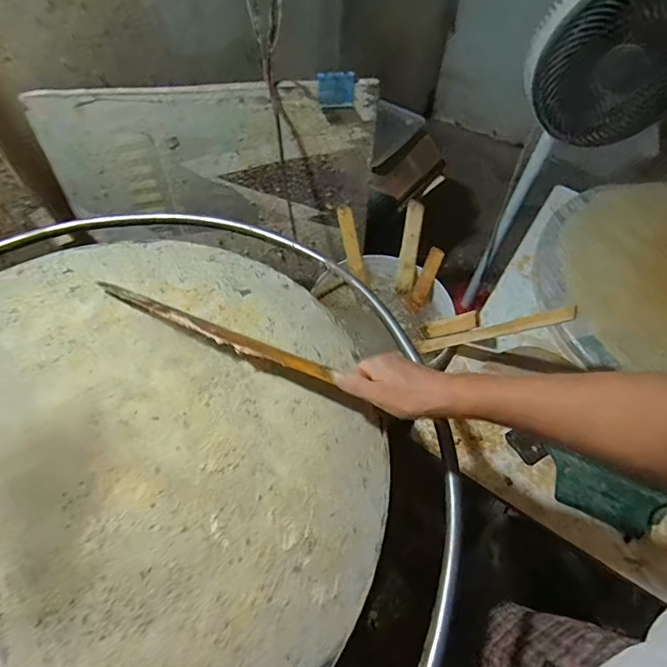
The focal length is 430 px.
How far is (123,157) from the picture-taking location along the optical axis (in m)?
0.805

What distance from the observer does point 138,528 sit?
442 millimetres

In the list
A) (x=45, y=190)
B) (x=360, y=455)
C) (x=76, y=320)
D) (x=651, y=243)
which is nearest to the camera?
(x=360, y=455)

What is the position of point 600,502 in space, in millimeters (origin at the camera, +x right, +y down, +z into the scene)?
(400, 253, 649)

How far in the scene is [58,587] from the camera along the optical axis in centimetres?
41.1

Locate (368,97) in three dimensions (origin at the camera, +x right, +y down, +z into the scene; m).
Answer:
(0.067, -0.448, 0.824)

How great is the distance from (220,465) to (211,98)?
2.079 ft

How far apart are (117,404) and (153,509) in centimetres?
13.4

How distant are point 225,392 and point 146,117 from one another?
21.44 inches

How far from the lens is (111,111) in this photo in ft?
2.440

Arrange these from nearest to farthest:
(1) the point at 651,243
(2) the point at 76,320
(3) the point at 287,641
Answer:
(3) the point at 287,641
(2) the point at 76,320
(1) the point at 651,243

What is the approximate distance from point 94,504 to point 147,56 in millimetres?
859

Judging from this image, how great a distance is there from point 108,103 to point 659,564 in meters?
1.116

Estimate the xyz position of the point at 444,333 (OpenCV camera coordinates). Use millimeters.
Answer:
(209, 1, 814)

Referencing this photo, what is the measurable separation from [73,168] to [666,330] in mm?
1143

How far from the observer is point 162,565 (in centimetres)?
42.8

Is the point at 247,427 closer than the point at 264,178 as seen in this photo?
Yes

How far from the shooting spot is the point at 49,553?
16.81 inches

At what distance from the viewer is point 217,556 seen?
434 millimetres

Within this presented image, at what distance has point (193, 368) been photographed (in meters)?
0.547

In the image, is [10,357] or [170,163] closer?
[10,357]

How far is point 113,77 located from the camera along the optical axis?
0.831m

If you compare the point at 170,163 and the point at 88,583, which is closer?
the point at 88,583
